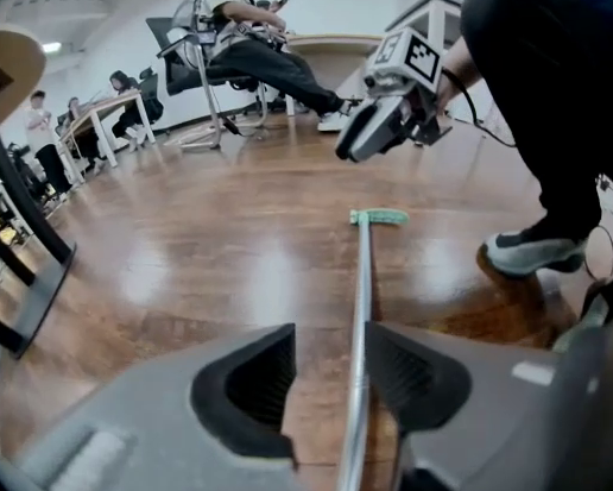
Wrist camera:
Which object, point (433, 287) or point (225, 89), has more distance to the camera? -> Point (225, 89)
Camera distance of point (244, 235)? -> About 14.5 in
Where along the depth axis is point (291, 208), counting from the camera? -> About 16.6 in
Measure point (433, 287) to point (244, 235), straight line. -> About 14.5 in
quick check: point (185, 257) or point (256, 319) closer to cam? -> Point (256, 319)
